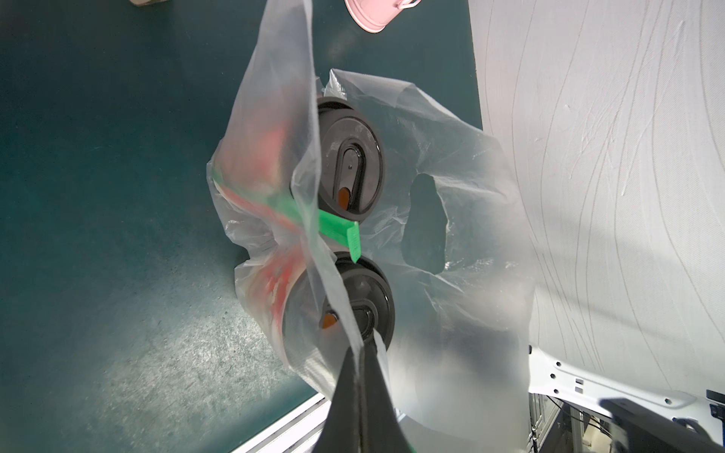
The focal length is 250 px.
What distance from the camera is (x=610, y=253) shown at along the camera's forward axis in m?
0.515

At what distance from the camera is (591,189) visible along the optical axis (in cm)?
51.8

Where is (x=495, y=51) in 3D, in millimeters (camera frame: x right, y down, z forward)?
(324, -375, 599)

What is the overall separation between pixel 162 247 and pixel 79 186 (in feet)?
0.256

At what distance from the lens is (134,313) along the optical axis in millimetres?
240

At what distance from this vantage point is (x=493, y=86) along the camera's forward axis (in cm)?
62.1

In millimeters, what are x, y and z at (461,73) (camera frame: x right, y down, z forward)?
(230, -307, 563)

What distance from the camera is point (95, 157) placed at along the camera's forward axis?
226mm

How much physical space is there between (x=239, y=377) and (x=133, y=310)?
13.0cm

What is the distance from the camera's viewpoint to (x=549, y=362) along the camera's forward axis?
387 mm

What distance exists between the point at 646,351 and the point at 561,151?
407 mm

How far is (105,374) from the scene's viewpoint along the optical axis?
22.8 centimetres

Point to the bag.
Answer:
(451, 156)

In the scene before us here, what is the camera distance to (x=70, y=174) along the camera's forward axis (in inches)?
8.54

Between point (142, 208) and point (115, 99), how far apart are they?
96mm

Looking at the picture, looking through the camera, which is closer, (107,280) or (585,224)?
(107,280)

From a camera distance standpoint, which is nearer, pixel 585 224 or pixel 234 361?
pixel 234 361

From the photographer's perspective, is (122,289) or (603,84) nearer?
(122,289)
